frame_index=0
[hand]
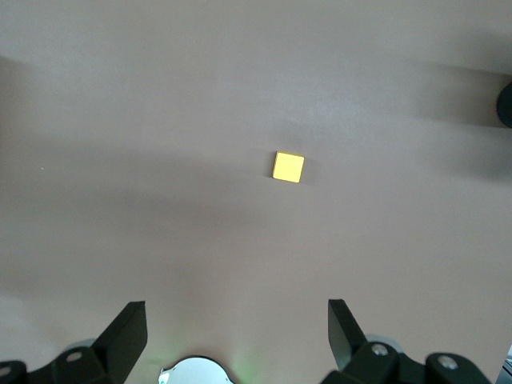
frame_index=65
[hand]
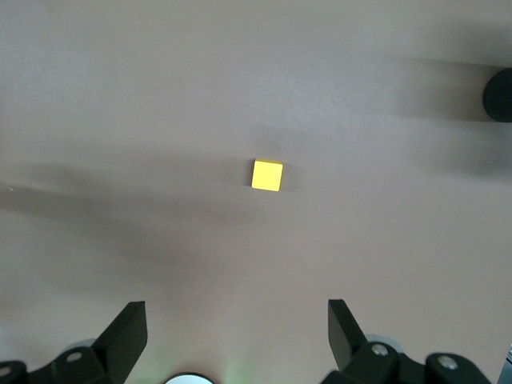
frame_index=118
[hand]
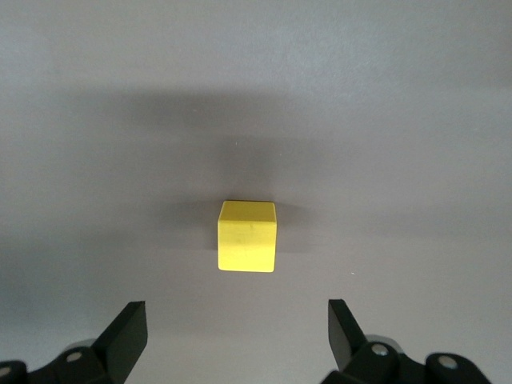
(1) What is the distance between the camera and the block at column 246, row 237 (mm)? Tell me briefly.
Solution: The depth is 260 mm.
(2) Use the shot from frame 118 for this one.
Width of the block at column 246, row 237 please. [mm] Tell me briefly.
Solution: About 49 mm, judging by the image.
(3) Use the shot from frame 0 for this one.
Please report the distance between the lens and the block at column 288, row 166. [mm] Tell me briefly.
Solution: Around 579 mm.
